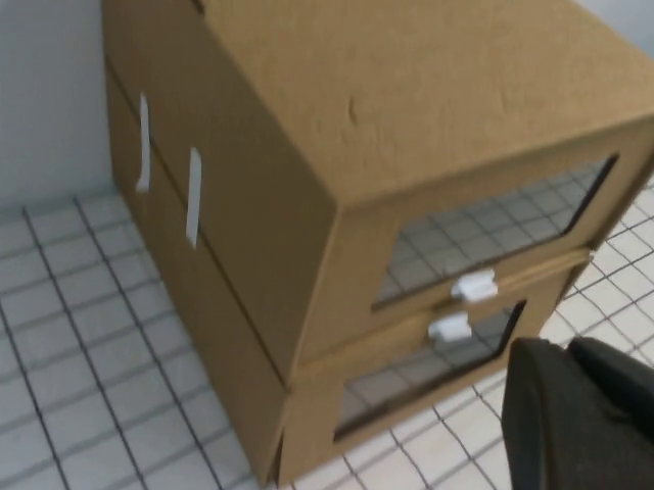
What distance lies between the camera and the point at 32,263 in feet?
1.831

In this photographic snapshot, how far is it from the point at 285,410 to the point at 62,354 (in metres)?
0.226

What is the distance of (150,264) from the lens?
579 millimetres

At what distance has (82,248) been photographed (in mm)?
579

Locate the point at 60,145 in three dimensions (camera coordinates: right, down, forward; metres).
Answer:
(-0.236, -0.093, 0.552)

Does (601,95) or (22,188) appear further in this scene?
(22,188)

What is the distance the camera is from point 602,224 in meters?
0.445

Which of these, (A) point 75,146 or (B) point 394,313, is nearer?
(B) point 394,313

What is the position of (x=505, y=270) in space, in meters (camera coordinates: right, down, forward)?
(0.119, 0.013, 0.419)

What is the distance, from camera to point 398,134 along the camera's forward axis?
1.008 ft

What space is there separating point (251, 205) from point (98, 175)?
0.991 feet

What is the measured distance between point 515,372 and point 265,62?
0.841 feet

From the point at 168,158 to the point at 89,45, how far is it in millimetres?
130

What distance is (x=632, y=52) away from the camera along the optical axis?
40.5 centimetres

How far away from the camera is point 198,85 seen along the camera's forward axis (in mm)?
372

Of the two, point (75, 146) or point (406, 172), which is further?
point (75, 146)

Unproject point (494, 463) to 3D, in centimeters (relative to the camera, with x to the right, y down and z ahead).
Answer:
(13.3, 17.2, 50.5)

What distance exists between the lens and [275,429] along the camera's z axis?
1.323 feet

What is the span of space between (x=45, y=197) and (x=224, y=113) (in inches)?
12.08

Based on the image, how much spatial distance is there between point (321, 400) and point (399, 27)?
0.770 ft

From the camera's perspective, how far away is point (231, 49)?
330 mm
